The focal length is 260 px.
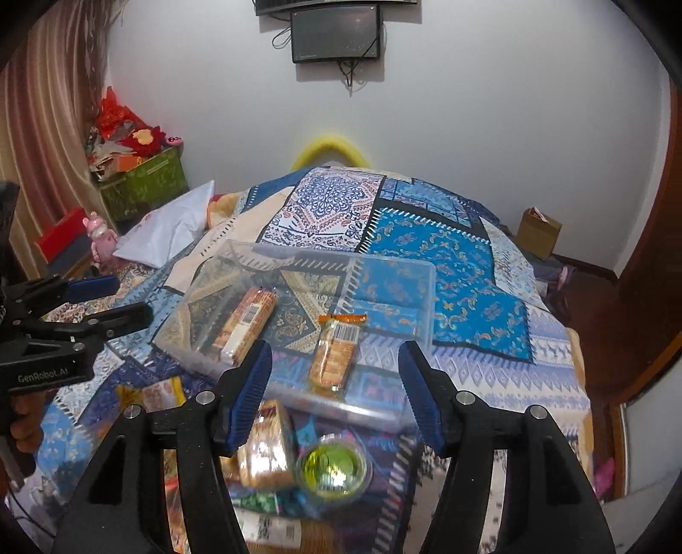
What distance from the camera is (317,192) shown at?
0.481 meters

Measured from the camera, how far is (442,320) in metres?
0.292

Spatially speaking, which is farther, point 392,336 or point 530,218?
point 530,218

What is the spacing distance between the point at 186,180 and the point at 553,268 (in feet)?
7.120

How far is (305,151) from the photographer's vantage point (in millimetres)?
1223

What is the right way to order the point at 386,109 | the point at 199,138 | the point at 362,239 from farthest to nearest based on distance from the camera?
the point at 199,138, the point at 386,109, the point at 362,239

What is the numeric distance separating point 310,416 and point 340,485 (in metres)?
0.081

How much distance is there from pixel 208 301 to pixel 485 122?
1.300 metres

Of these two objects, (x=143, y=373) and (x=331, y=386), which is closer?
(x=331, y=386)

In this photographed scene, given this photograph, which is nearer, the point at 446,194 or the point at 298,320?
the point at 298,320

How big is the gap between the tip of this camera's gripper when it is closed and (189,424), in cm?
8.1

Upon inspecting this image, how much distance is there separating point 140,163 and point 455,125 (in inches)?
64.78

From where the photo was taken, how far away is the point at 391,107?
3.255 ft

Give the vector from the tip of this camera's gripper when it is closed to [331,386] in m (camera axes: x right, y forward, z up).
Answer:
(-0.003, 0.100, -0.059)

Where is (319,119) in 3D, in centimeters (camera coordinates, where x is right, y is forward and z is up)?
(-6.8, 110.9, 79.5)

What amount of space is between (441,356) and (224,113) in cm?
152.1

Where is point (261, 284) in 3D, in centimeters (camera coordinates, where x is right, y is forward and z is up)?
(-10.1, 36.4, -0.2)

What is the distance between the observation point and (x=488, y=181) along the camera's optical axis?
3.608 feet

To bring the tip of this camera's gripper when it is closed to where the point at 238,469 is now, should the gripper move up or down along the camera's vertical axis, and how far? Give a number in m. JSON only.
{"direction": "down", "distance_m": 0.100}

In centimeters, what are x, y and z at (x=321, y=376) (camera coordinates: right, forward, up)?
(-1.1, 23.6, -8.7)

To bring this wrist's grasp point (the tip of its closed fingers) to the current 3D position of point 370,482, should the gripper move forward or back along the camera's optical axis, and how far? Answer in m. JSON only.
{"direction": "forward", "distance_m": 0.045}

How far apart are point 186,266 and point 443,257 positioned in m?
0.435

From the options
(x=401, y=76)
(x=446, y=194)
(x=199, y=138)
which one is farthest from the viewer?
(x=199, y=138)

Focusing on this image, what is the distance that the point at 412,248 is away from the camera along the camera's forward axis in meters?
0.409

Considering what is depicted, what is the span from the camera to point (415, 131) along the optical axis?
1047 millimetres

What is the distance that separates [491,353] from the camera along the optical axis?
260 mm

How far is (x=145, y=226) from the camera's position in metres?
0.826
